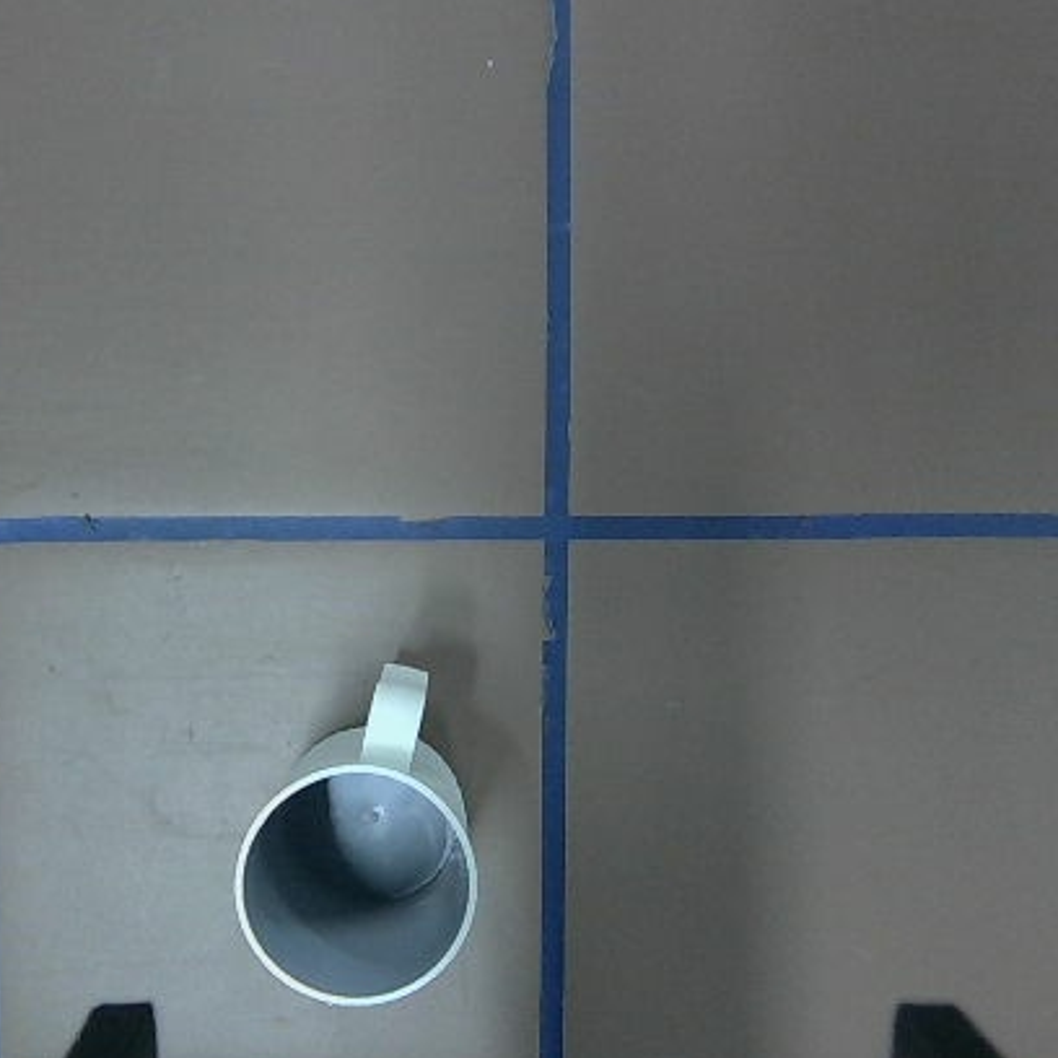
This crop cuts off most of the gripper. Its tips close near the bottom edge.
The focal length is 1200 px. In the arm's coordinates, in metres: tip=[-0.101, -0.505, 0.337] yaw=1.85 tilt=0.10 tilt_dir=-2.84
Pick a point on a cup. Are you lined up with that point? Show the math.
Cup: at (353, 867)
Where the gripper would land: (461, 728)
Error right in the picture ≈ -0.047 m
Error up in the picture ≈ -0.057 m
Picture right, in the arm's axes = (cos(yaw), sin(yaw)) = (cos(1.85), sin(1.85)) = (-0.276, 0.961)
Picture up, in the arm's axes = (-sin(yaw), cos(yaw)) = (-0.961, -0.276)
Move = error right × picture right + error up × picture up = -0.047 × (-0.276, 0.961) + (-0.057) × (-0.961, -0.276) = (0.068, -0.029) m
Target = tip + move = (-0.101, -0.505) + (0.068, -0.029) = (-0.033, -0.534) m
Distance to move = √(0.068² + (-0.029)²) = 0.074 m
Lined up (within 0.02 m)? 0.074 ≥ 0.02, so no
